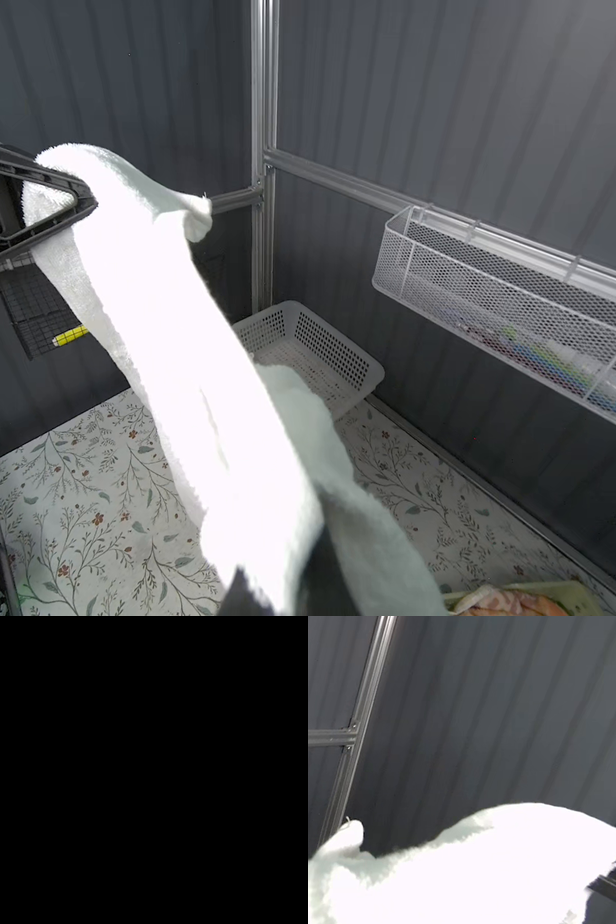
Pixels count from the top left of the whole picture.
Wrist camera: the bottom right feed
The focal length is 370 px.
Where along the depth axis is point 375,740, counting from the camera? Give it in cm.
96.0 centimeters.

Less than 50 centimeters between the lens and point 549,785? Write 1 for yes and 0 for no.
0

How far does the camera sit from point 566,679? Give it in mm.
800 millimeters.

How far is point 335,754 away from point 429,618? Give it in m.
0.382 meters.

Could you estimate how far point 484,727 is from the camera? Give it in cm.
86.0 centimeters.

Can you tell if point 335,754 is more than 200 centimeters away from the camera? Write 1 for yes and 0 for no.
0

